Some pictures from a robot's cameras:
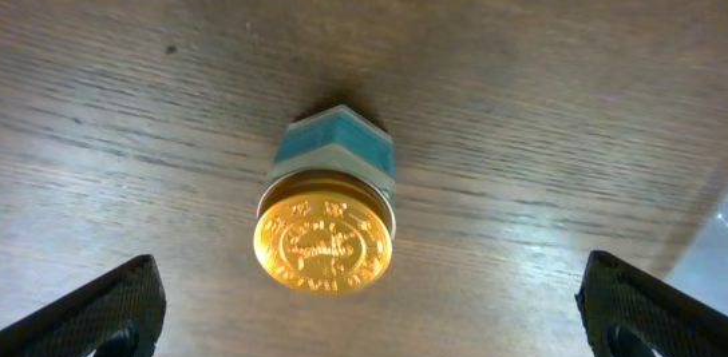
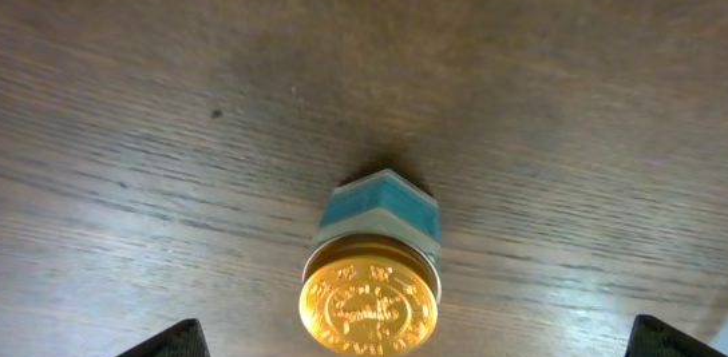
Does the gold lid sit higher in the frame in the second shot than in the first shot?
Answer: no
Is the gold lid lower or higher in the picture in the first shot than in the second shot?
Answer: higher
